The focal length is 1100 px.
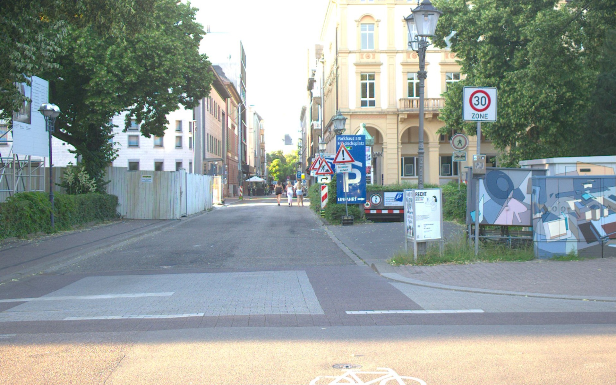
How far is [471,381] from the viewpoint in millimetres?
7517

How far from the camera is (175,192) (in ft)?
150

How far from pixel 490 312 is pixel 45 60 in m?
19.1

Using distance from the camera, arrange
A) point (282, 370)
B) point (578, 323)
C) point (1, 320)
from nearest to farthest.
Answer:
1. point (282, 370)
2. point (578, 323)
3. point (1, 320)

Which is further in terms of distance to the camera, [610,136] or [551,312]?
[610,136]

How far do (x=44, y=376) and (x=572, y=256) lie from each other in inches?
485

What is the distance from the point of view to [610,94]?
188 ft

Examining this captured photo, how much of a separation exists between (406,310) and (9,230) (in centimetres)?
1718

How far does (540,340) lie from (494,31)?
4437 cm

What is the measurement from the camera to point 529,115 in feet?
167

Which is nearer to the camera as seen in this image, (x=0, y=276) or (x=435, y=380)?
(x=435, y=380)

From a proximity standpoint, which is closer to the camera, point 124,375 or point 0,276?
point 124,375

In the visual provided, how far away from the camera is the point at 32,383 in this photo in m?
7.58

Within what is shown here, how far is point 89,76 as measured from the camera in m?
42.9

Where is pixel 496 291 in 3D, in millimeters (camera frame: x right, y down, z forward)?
(2466, 1321, 14227)

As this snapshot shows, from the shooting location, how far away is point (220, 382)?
7.52m

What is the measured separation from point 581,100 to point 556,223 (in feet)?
115

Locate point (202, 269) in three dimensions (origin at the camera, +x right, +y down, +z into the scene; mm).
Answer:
(-1750, 1349, 18528)

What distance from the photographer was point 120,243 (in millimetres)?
27676

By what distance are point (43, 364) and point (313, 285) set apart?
6.92 m

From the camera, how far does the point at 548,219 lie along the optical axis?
60.6ft

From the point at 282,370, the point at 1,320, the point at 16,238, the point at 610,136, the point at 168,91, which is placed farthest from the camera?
the point at 610,136

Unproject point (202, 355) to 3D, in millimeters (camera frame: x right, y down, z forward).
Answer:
(-806, 1301, 8608)
